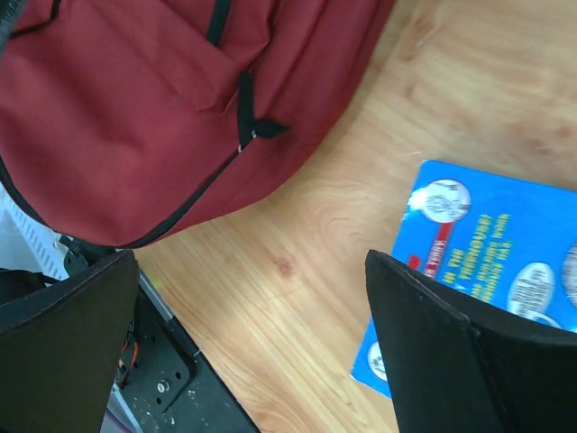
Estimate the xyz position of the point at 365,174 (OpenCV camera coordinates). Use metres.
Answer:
(0.048, -0.026, 0.249)

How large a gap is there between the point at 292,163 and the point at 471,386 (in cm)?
18.0

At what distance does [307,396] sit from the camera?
27.8 cm

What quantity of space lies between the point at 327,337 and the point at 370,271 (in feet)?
0.45

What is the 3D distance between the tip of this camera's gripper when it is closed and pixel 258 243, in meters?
0.14

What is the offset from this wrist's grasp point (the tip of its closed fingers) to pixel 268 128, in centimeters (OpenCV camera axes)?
(0.7, -7.2, 9.3)

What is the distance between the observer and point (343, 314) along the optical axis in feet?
0.86

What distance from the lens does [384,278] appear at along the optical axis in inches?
5.16

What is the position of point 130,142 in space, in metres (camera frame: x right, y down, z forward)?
(-0.135, -0.062, 0.317)

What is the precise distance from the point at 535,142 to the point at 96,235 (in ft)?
0.94

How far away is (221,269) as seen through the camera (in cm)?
31.1

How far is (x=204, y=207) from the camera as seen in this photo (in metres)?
0.26

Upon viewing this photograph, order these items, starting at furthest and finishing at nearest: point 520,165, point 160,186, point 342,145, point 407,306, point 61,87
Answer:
point 61,87
point 160,186
point 342,145
point 520,165
point 407,306

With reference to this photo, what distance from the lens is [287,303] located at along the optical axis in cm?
28.2

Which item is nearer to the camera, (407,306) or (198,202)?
(407,306)

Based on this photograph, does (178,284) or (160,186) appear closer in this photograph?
(160,186)

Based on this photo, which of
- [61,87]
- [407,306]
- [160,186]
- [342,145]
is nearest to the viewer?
[407,306]

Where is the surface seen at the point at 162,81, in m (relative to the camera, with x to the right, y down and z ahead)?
(-0.102, -0.109, 0.302)

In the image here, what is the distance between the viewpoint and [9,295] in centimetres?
25.3

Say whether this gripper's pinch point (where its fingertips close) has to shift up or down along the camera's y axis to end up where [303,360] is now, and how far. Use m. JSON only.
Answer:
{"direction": "down", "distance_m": 0.085}

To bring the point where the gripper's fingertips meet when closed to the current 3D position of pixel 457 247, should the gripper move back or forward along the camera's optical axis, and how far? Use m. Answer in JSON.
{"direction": "forward", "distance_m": 0.055}

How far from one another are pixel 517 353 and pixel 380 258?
0.07 metres

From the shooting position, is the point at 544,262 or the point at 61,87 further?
the point at 61,87

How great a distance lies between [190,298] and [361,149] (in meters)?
0.19

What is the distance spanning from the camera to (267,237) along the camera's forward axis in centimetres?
28.8

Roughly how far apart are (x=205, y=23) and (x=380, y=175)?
0.15 metres

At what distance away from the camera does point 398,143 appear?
23.9cm
